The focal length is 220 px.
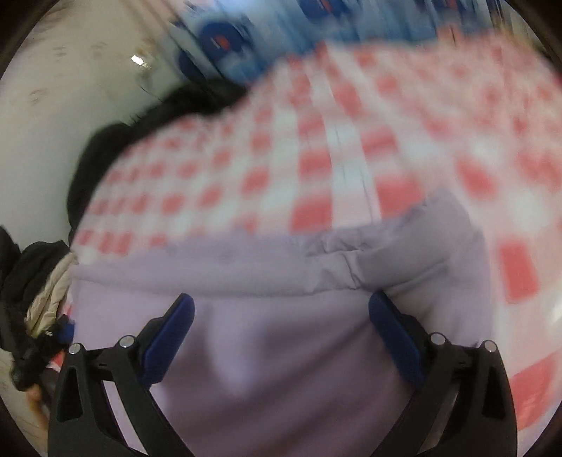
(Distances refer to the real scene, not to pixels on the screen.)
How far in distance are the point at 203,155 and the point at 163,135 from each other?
0.239 m

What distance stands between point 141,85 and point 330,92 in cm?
95.2

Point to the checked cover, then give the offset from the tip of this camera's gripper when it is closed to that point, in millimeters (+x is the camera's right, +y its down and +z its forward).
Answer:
(315, 140), offset (60, -209, 240)

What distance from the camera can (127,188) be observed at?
1.721ft

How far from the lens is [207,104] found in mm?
649

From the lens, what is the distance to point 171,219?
17.14 inches

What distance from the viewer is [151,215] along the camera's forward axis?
454mm

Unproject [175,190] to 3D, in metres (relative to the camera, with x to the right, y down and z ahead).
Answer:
(-0.269, -0.112, 0.487)

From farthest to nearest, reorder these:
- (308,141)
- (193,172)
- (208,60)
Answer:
(208,60) > (193,172) > (308,141)

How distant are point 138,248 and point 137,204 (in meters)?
0.155

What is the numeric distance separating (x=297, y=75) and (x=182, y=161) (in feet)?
1.446

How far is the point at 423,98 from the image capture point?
29.1cm

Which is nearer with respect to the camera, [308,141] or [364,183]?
[364,183]

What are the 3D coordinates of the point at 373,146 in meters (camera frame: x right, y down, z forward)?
(0.137, -0.134, 0.286)

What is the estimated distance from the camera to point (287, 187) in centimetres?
33.8

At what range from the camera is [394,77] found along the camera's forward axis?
34.3cm

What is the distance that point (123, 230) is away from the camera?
44.5 cm

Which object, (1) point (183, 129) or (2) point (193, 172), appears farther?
(1) point (183, 129)
